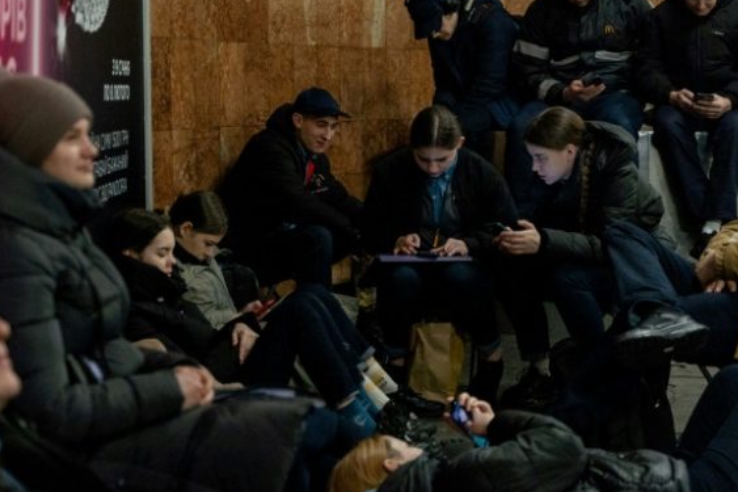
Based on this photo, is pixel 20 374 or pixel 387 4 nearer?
pixel 20 374

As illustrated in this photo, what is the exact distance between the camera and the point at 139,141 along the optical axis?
690 cm

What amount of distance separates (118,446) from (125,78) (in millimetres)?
3206

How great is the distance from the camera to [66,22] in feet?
17.3

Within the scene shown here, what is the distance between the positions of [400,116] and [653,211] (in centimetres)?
391

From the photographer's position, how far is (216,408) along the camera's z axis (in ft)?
12.0

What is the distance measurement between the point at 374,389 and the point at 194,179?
2.62m

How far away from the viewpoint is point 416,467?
411 centimetres

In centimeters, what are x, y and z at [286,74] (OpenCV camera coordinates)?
(-48, -99, 948)

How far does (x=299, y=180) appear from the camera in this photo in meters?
8.08

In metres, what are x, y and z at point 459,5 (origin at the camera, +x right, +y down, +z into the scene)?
(0.49, -1.31, 8.98)

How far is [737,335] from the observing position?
5.71 m

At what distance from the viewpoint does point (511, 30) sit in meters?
8.85

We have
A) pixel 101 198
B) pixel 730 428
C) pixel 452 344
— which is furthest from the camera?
pixel 452 344

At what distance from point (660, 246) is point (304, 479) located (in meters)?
2.80

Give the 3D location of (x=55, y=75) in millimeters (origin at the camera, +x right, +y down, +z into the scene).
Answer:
(-974, -530, 5080)

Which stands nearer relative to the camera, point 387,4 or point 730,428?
point 730,428

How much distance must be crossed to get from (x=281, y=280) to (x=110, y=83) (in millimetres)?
1906

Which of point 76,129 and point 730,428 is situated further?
point 730,428

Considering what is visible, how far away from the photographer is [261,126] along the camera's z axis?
922 cm

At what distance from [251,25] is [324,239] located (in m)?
1.88

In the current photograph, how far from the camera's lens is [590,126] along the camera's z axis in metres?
6.94

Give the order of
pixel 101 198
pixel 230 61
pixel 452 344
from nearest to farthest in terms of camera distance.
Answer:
1. pixel 101 198
2. pixel 452 344
3. pixel 230 61
